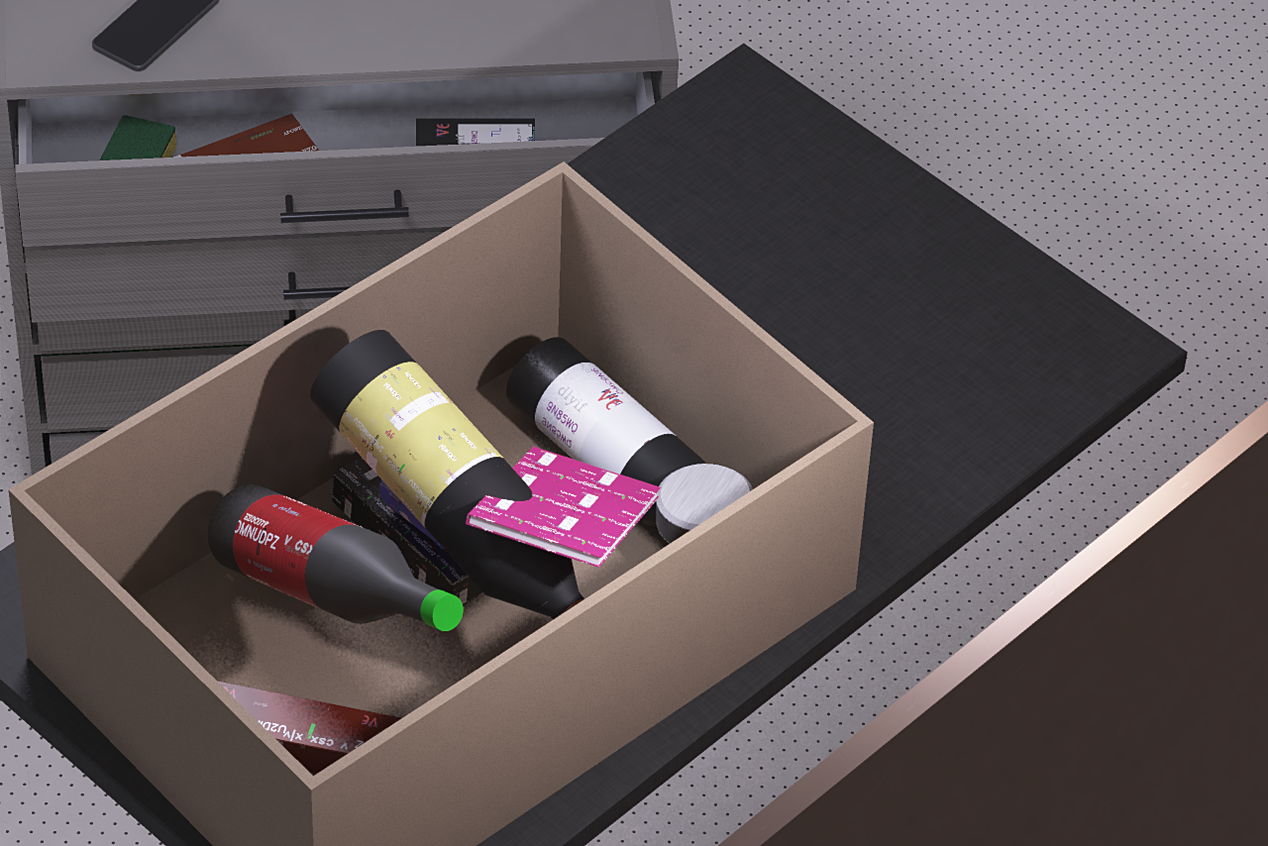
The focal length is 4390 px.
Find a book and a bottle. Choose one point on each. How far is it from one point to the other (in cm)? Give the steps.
Book: at (568, 507), depth ≈ 364.5 cm
Bottle: at (438, 469), depth ≈ 364.6 cm
Offset across the image ≈ 11.2 cm
Depth offset = 364.6 - 364.5 = 0.1 cm
Distance = sqrt(offset across the image^2 + depth offset^2) = sqrt(11.2^2 + 0.1^2) = 11.2 cm
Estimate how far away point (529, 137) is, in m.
4.674
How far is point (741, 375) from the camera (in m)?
3.800
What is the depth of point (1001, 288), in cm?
409.5
